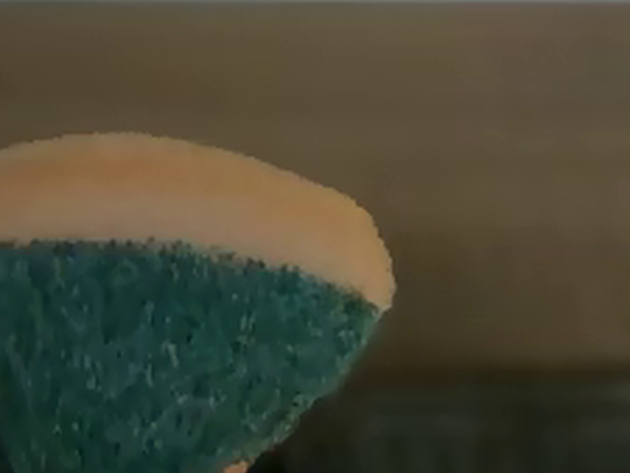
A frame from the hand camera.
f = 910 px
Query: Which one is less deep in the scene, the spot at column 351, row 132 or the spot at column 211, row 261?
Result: Of the two, the spot at column 351, row 132 and the spot at column 211, row 261, the one nearest the camera is the spot at column 211, row 261.
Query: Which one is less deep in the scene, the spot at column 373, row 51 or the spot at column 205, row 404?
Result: Of the two, the spot at column 373, row 51 and the spot at column 205, row 404, the one nearest the camera is the spot at column 205, row 404.
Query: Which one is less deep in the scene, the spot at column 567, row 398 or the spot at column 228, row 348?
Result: Of the two, the spot at column 567, row 398 and the spot at column 228, row 348, the one nearest the camera is the spot at column 228, row 348.
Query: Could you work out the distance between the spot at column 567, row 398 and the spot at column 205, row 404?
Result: The real-world distance between the spot at column 567, row 398 and the spot at column 205, row 404 is approximately 36.8 cm.
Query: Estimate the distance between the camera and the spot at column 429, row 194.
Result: From the viewpoint of this photo, the spot at column 429, row 194 is 46.2 cm away.
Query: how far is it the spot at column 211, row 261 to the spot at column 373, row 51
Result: Measured point to point, the spot at column 211, row 261 and the spot at column 373, row 51 are 44.4 cm apart.
